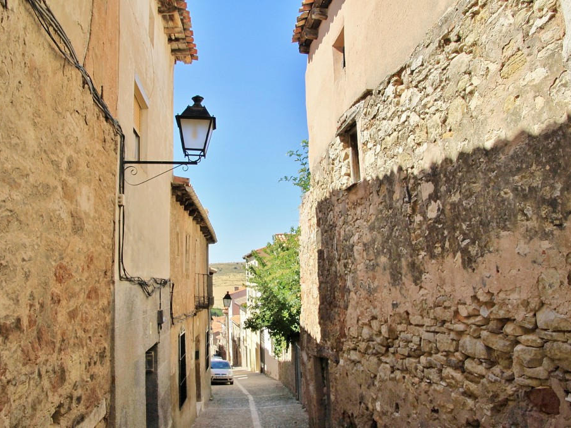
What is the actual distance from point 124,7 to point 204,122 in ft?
4.56

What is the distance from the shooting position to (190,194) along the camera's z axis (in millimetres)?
9950

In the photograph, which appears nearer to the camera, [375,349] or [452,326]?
[452,326]

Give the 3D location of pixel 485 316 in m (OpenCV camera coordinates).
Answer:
(1.47, 0.75, 3.80)

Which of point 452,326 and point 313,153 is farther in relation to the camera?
point 313,153

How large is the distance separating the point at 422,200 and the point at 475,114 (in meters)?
1.06

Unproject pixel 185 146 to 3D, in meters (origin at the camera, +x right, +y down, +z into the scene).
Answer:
(-1.06, -0.71, 5.43)

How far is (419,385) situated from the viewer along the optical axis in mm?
4877

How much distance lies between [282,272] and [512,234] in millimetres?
12424

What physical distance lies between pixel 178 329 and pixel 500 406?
6.72 meters

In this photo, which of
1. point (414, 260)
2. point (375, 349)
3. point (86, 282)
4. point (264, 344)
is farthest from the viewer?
point (264, 344)

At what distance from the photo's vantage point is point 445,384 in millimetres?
4426

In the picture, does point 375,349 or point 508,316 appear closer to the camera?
point 508,316

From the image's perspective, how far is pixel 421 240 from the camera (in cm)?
476

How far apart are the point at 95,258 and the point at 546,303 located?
3240mm

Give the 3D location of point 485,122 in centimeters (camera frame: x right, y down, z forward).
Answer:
(147, -67, 381)

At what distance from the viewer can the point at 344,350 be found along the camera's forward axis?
279 inches

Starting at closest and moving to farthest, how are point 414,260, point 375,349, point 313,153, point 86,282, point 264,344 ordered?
point 86,282 → point 414,260 → point 375,349 → point 313,153 → point 264,344

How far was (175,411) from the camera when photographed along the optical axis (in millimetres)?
8389

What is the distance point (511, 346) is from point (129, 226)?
3672 mm

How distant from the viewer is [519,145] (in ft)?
11.2

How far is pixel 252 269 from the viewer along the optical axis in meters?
17.7

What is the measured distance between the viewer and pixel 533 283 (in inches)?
130
